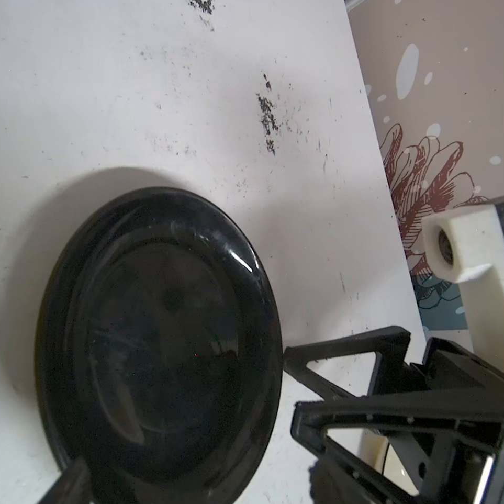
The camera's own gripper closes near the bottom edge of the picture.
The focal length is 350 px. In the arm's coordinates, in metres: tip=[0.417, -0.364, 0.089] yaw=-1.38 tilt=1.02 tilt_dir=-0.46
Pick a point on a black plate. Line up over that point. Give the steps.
Black plate: pixel (157, 348)
Going straight down, the gripper lands at: (82, 447)
Gap right in the picture ≈ 0.035 m
Gap up in the picture ≈ 0.037 m
Picture right, in the arm's axes = (cos(yaw), sin(yaw)) = (cos(-1.38), sin(-1.38)) = (0.190, -0.982)
Picture up, in the arm's axes = (-sin(yaw), cos(yaw)) = (0.982, 0.190)
Move = gap right × picture right + gap up × picture up = 0.035 × (0.190, -0.982) + 0.037 × (0.982, 0.190) = (0.043, -0.027) m
Target = tip + move = (0.417, -0.364) + (0.043, -0.027) = (0.460, -0.391) m
Distance to move = √(0.043² + (-0.027)²) = 0.051 m
Lined up before moving (within 0.02 m)? 0.051 ≥ 0.02, so no
